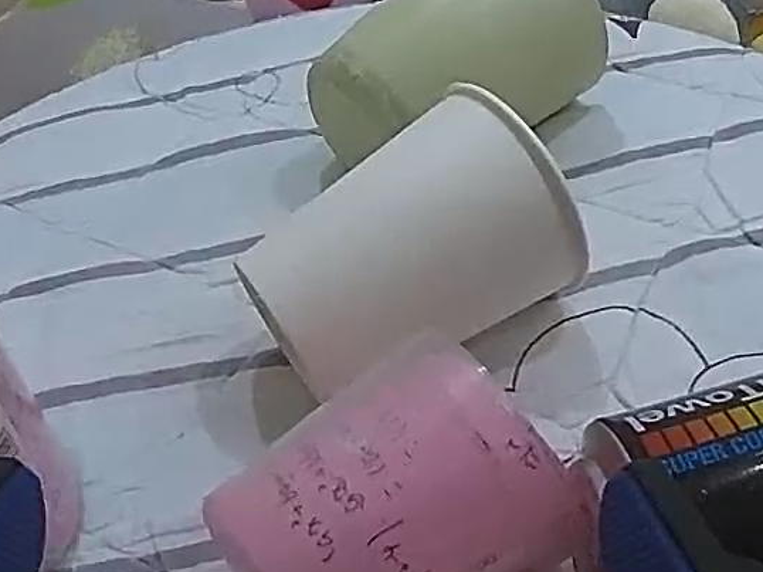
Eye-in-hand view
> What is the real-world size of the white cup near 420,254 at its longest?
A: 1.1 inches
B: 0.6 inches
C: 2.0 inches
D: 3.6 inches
D
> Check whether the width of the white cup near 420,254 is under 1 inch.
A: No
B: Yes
A
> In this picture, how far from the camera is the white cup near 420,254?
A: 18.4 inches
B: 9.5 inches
B
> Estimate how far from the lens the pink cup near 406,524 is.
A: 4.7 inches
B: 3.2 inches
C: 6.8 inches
C
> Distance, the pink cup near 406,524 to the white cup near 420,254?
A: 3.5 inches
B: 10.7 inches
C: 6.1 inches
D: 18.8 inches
A
